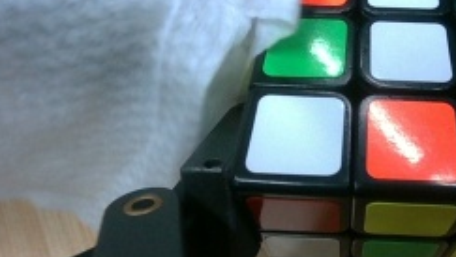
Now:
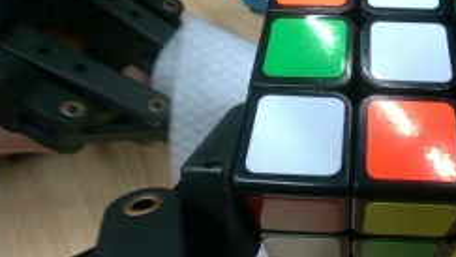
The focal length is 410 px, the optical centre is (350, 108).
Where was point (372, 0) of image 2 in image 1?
moved
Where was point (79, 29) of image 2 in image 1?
out of view
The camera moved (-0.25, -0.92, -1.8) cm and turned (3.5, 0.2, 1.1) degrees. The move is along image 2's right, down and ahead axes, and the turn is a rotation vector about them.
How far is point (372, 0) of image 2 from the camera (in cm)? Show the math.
Same point in image 1: it moved, so can't triangulate
Depth by eye ≈ 7.5 cm
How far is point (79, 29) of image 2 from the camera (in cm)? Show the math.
Same point in image 1: out of view, so can't triangulate
Depth by eye ≈ 14.6 cm
